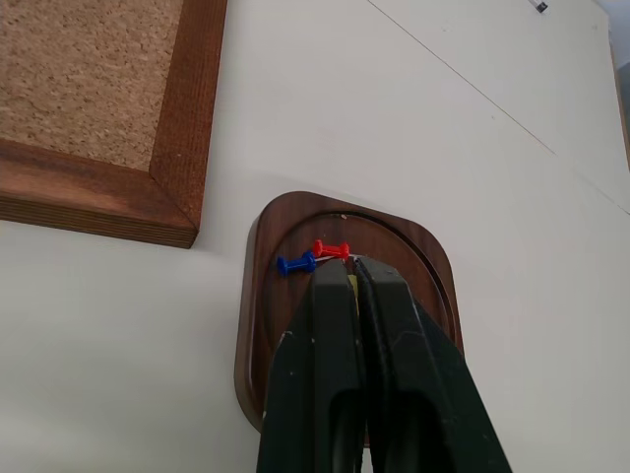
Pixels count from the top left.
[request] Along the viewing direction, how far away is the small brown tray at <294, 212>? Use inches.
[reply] Depth: 6 in.
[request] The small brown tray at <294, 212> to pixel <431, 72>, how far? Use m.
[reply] Around 0.17 m, point to point.
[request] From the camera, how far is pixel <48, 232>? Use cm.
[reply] Around 11 cm.
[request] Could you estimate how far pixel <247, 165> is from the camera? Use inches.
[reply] It's roughly 6 in from the lens.
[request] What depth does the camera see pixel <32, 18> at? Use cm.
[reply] I'd estimate 13 cm.
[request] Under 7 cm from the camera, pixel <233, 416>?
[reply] no
